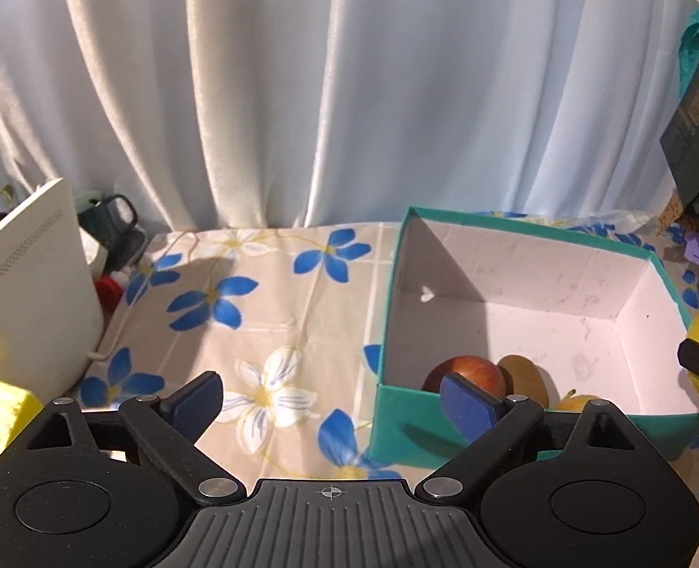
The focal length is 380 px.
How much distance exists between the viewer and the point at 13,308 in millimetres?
238

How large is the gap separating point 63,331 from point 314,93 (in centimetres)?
37.3

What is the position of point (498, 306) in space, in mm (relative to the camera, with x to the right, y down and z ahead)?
(168, 25, 406)

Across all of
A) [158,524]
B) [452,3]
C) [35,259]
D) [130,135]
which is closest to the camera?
[158,524]

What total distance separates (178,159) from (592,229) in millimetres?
634

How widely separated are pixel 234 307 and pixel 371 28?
33.9 cm

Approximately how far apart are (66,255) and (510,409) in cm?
40.0

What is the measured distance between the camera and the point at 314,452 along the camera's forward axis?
0.921ft

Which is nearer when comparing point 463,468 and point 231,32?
point 463,468

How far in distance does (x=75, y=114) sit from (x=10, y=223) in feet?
0.750

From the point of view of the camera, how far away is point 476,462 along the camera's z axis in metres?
0.069

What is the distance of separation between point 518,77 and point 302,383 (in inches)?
17.80

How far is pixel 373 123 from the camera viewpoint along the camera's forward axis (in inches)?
16.88

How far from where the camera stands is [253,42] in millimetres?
339

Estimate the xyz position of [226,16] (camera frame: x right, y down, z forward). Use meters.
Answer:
(-0.122, -0.276, 0.307)

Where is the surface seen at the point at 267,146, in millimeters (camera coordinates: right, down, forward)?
(-97, -166, 431)

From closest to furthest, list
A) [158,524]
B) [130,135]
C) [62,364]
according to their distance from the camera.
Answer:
1. [158,524]
2. [62,364]
3. [130,135]

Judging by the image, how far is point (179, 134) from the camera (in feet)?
1.404

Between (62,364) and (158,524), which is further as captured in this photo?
(62,364)

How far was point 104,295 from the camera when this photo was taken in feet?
1.292

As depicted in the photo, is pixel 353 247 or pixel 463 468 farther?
pixel 353 247

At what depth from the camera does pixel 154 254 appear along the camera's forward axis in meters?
0.471

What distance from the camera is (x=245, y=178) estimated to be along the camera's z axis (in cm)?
44.8
